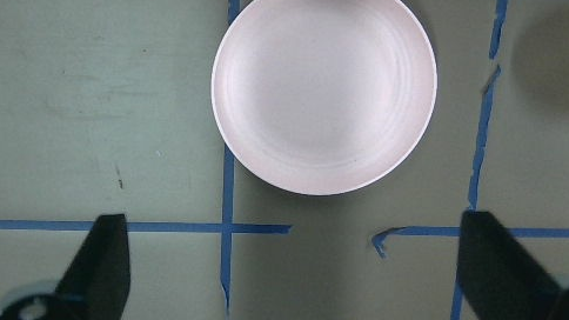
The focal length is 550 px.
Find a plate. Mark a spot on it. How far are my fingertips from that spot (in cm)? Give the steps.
Where the fingertips would meet: at (292, 225), depth ~ 15.9 cm
Plate: at (326, 67), depth ~ 48.8 cm
Forward = object depth - fingertip depth = 48.8 - 15.9 = 32.9 cm
Right of the fingertips ~ 5.3 cm
Down from the fingertips ~ -6.0 cm
Total distance = sqrt(forward**2 + right**2 + down**2) = sqrt(32.9**2 + 5.3**2 + (-6.0)**2) = 33.9 cm
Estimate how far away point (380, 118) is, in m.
0.500
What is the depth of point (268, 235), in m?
0.534
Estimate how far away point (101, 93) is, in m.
0.492
